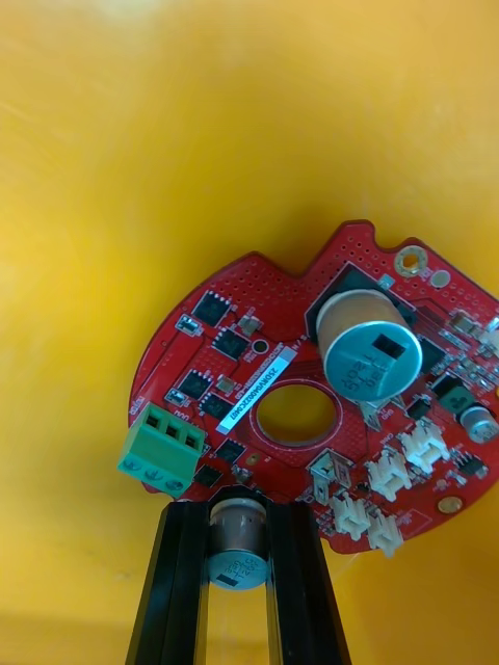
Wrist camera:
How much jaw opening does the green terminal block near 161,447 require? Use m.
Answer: About 0.016 m
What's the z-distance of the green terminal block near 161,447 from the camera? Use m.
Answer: About 0.087 m
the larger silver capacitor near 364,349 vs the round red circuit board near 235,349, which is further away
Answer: The round red circuit board
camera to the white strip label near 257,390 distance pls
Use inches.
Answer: About 3.6 in
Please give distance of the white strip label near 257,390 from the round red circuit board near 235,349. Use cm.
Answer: About 1.2 cm
